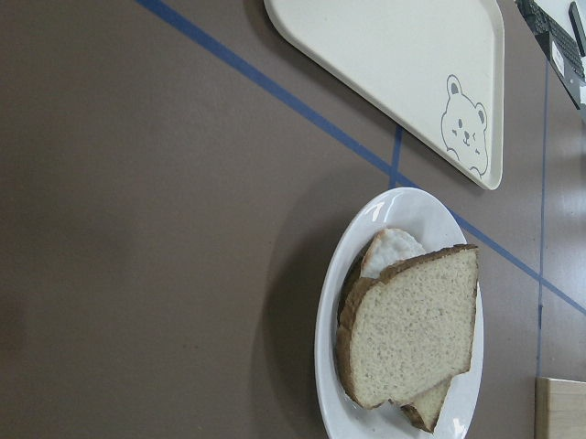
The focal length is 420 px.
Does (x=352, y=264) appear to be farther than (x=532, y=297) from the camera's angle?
No

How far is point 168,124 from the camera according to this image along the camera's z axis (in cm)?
22.8

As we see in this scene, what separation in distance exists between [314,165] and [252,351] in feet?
0.444

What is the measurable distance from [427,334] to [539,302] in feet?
1.321

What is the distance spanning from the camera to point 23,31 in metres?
0.183

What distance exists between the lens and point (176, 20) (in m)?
0.236

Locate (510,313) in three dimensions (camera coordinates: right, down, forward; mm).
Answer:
(275, 116, 537)

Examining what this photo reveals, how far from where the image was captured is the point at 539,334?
0.604 m

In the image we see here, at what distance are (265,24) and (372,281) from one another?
184 millimetres

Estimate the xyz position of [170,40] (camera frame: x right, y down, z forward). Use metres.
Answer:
(-0.067, -0.099, 0.233)

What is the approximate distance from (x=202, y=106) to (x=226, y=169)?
38 mm

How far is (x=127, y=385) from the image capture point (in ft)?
0.676

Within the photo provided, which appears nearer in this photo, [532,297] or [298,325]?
[298,325]

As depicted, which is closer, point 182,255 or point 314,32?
point 182,255

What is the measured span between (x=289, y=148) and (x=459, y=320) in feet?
0.617

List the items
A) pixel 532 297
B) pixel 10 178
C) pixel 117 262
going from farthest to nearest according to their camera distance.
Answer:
pixel 532 297 → pixel 117 262 → pixel 10 178

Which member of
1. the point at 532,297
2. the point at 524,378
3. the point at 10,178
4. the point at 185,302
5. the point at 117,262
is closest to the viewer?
the point at 10,178

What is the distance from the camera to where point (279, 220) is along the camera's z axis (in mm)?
281

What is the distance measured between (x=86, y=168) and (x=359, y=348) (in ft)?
0.621

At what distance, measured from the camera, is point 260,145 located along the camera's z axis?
0.273 meters

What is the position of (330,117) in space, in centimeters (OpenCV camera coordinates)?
(2.9, -7.9, 32.4)

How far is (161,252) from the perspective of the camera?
223mm

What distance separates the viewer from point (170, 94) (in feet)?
0.755
